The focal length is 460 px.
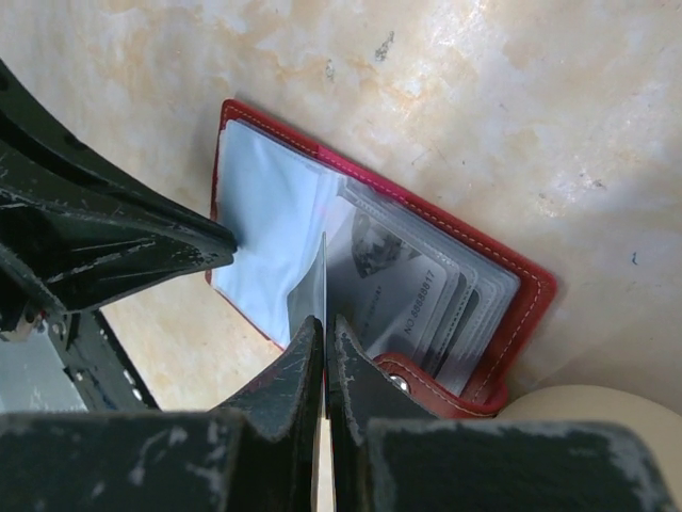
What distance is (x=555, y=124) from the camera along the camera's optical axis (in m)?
0.128

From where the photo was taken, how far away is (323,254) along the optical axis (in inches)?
7.09

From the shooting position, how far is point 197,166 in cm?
24.5

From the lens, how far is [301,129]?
19.1 cm

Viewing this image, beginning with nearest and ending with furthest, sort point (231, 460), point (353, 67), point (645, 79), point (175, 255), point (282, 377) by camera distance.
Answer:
point (231, 460)
point (282, 377)
point (645, 79)
point (353, 67)
point (175, 255)

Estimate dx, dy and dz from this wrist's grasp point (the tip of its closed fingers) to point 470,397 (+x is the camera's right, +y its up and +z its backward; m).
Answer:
(0.048, -0.026, -0.005)

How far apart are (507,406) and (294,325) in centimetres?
9.6

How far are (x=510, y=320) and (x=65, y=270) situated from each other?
180 millimetres

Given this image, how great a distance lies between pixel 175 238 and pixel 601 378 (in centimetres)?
17.0

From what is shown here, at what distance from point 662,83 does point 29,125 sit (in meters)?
0.209

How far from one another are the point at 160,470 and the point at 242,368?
242 mm

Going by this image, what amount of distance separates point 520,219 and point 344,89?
8.0 cm

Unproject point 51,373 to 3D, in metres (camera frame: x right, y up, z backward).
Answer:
(-0.320, -0.130, -0.502)

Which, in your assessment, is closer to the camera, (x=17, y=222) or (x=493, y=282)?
(x=493, y=282)

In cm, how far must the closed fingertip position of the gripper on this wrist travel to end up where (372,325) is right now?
2.3

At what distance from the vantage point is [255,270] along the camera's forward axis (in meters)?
0.221

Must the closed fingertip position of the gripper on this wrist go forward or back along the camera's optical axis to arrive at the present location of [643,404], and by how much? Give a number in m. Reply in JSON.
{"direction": "back", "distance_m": 0.024}

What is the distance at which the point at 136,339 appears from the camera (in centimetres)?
35.0

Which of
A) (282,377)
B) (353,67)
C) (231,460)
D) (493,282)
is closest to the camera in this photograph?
(231,460)

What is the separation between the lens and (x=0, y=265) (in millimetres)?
182

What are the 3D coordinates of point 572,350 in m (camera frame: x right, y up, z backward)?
(0.071, -0.029, -0.140)

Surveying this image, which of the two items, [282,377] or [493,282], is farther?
[493,282]

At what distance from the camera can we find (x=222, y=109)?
21.8 centimetres

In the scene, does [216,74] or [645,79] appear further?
[216,74]

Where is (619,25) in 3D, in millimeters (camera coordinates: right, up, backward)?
(69, 57, -114)

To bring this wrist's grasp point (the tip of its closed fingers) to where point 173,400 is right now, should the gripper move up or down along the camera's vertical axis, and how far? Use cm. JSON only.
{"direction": "down", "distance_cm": 8.4}

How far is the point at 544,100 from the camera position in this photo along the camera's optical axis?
12.9cm
